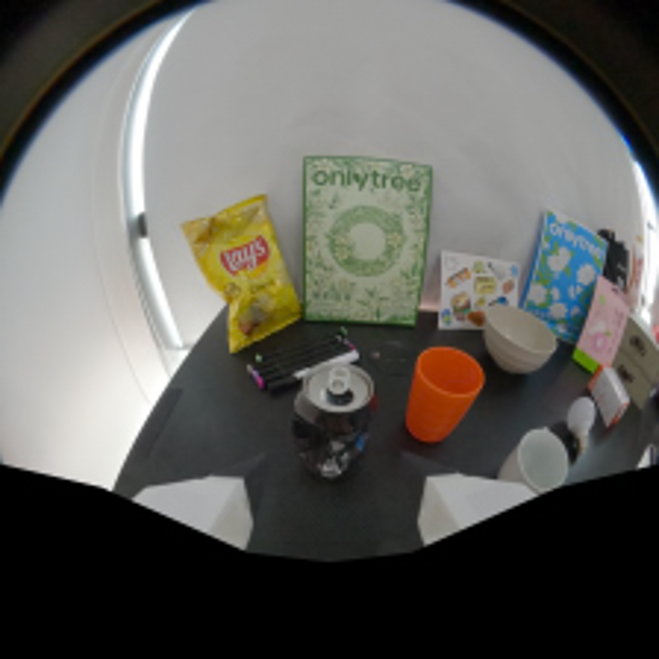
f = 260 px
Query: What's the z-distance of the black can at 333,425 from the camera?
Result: 6.9 in
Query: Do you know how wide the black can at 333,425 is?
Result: 2.3 in
